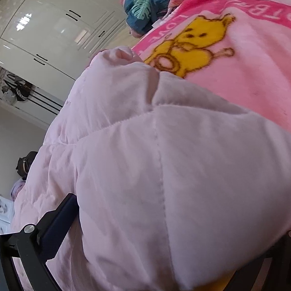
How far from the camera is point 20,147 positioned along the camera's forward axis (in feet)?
6.788

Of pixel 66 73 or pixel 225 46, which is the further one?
pixel 66 73

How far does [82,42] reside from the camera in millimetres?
1746

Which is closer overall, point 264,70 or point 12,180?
point 264,70

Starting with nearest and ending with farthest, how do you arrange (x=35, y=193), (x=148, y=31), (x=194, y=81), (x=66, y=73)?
(x=35, y=193) → (x=194, y=81) → (x=148, y=31) → (x=66, y=73)

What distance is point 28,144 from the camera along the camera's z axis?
225.8cm

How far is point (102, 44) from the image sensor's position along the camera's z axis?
6.129 feet

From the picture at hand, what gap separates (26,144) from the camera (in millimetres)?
2251

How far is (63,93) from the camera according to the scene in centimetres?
211.0

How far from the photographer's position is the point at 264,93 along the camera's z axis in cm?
9.2

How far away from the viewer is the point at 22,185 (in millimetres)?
1318

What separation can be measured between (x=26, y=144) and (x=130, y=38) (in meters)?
2.669

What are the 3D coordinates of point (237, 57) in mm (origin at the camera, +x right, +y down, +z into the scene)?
(98, -95, 126)

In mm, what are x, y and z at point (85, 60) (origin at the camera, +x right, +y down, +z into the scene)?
(-868, -1265, 1934)

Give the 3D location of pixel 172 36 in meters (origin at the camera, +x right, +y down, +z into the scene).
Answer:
(0.056, -0.227, 0.263)

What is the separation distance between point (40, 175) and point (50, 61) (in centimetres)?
239.9

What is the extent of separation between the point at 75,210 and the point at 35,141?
3144mm

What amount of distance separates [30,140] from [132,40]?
2785 mm

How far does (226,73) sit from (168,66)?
11.0 centimetres

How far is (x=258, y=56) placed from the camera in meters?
0.102

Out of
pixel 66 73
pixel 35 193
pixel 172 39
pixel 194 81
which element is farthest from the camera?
pixel 66 73

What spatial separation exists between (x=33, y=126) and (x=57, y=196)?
11.371 ft
